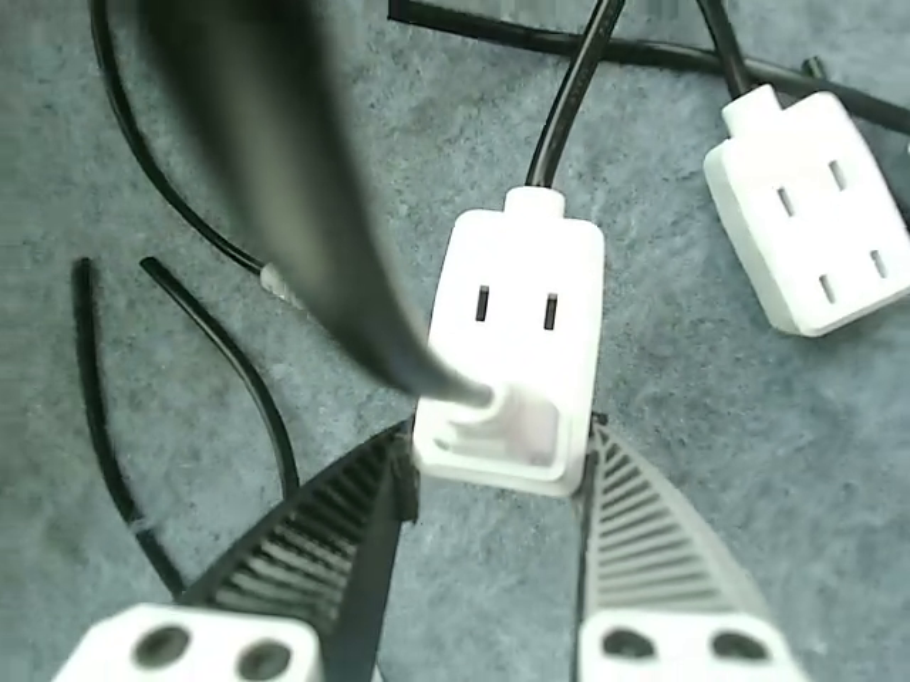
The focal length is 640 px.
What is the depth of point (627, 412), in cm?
17.8
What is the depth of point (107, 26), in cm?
19.2
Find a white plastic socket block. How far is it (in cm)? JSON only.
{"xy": [811, 216], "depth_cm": 14.2}
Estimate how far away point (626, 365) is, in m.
0.176
